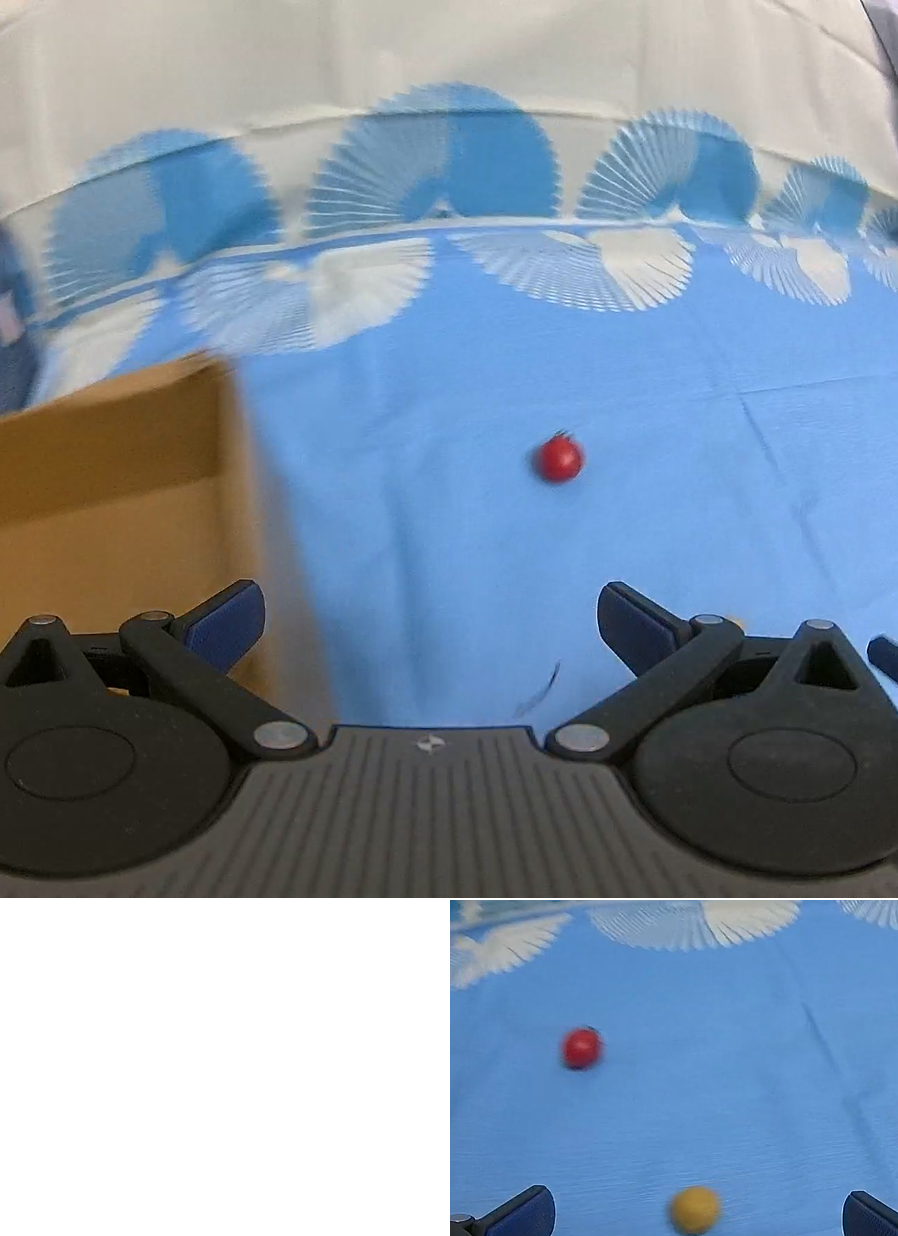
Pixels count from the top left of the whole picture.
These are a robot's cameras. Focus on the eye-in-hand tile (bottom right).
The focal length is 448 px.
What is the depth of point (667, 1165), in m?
0.268
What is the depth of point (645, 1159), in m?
0.272
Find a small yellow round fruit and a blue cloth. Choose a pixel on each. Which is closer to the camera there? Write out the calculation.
Small yellow round fruit: pixel (694, 1211), depth ~ 22.7 cm
Blue cloth: pixel (881, 1074), depth ~ 31.0 cm
Compare the depths: 22.7 < 31.0
Closer: small yellow round fruit
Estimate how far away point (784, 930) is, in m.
0.475
